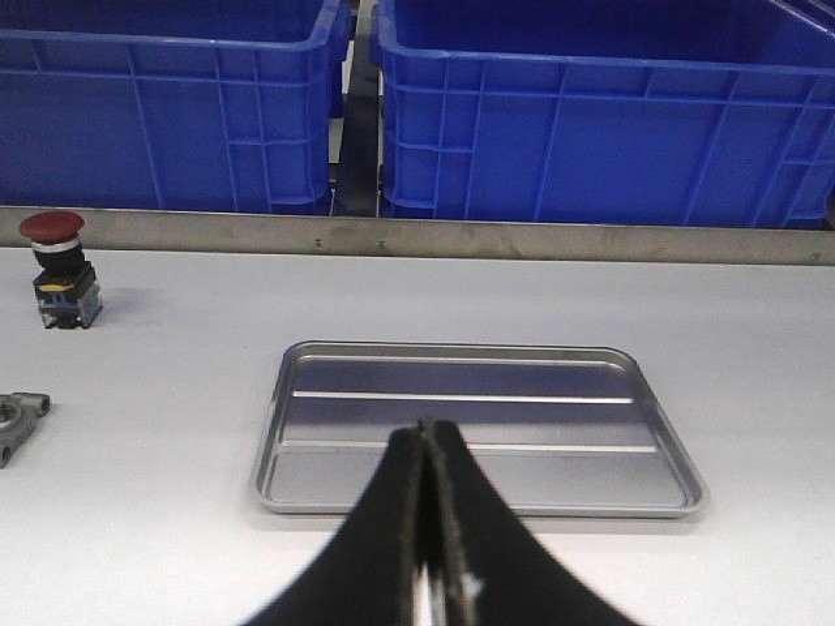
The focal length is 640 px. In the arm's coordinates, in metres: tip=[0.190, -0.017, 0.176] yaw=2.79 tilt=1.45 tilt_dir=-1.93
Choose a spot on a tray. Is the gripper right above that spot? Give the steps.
Tray: pixel (476, 423)
Spot straight below the gripper: below the image
Gap right in the image ≈ 0.037 m
Gap up in the image ≈ 0.221 m
Image right, in the arm's axes = (cos(yaw), sin(yaw)) = (cos(2.79), sin(2.79)) = (-0.939, 0.344)
Image up, in the arm's axes = (-sin(yaw), cos(yaw)) = (-0.344, -0.939)
Move = gap right * image right + gap up * image up = 0.037 * (-0.939, 0.344) + 0.221 * (-0.344, -0.939) = (-0.111, -0.195) m
Target = tip + move = (0.190, -0.017) + (-0.111, -0.195) = (0.079, -0.212) m
Length of the move = sqrt((-0.111)^2 + (-0.195)^2) = 0.224 m
Lined up (within 0.02 m)? 0.224 >= 0.02, so no
